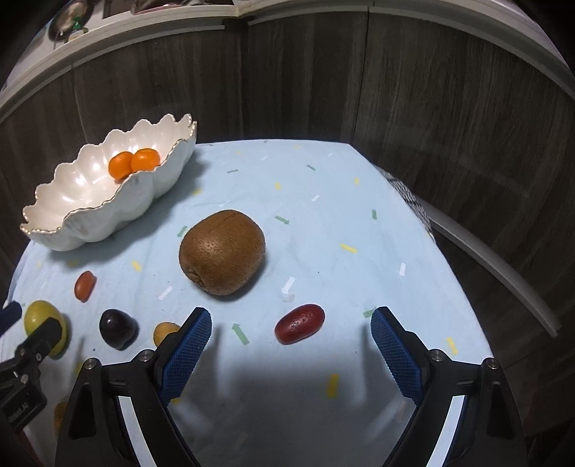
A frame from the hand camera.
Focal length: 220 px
Query: Tell me if the surface at column 363, row 287 is beyond 25 cm from the camera. (Y/N)
Result: N
Query: Give me the depth of the surface at column 219, row 326. I need it in cm. Reply in plain English.
Result: The distance from the camera to the surface at column 219, row 326 is 13.5 cm.
Query: What distance separates the surface at column 383, row 217 from the surface at column 431, row 309? I need it in cm. Reply in plain English.
Result: Straight-line distance, the surface at column 383, row 217 to the surface at column 431, row 309: 10.5 cm.
Query: How far into the scene is the surface at column 317, row 223, counting from the camera? I need it in cm. Reply in plain English.
Result: In this image, the depth of the surface at column 317, row 223 is roughly 20.3 cm.
Query: Please report the distance between the lens and the surface at column 383, row 217. I need it in cm. Reply in plain English.
Result: In this image, the depth of the surface at column 383, row 217 is roughly 20.9 cm.
Query: Could you check if the surface at column 431, row 309 is closer to the camera than 30 cm? (Y/N)
Result: Y
Query: Distance between the surface at column 352, row 291 and the surface at column 358, row 114 please
I need it in cm. Reply in plain English.
Result: As the crow flies, the surface at column 352, row 291 to the surface at column 358, row 114 is 32.8 cm.
Query: the depth at the surface at column 358, row 114? I need it in cm. Reply in plain English.
Result: From where the picture was taken, the surface at column 358, row 114 is about 32.8 cm away.
